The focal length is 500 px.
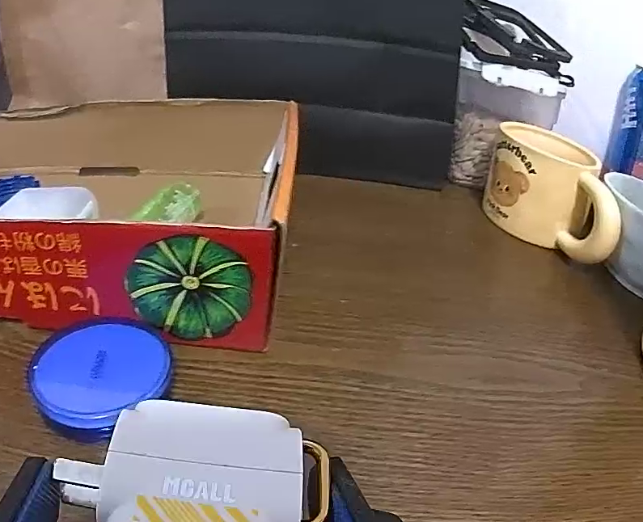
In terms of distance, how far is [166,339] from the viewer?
0.233 meters

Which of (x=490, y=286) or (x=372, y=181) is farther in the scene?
(x=372, y=181)

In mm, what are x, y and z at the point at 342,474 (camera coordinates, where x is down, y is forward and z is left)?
(47, 104, -6)

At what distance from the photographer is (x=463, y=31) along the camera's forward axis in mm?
392

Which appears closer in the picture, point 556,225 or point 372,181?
point 556,225

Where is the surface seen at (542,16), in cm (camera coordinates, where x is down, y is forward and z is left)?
(-27.0, 46.6, -26.0)

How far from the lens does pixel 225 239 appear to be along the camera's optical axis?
20.2 centimetres

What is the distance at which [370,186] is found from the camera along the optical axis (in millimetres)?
437

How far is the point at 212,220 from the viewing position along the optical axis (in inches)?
13.81

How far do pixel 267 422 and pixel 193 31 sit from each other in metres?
0.375

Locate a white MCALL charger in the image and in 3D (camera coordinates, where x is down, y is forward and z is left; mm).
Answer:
[200,497], at (46, 88, 22)

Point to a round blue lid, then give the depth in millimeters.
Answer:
(101, 380), 188 millimeters

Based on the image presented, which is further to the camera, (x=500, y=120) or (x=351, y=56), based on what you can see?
(x=500, y=120)

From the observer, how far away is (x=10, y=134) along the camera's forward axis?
388mm

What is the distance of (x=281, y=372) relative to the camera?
0.757 feet

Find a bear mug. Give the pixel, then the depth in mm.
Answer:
[548,190], 360 mm

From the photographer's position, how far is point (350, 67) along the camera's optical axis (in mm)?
401

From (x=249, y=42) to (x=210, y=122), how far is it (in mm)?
79

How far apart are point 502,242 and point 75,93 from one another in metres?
0.421

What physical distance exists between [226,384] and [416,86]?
30.6cm
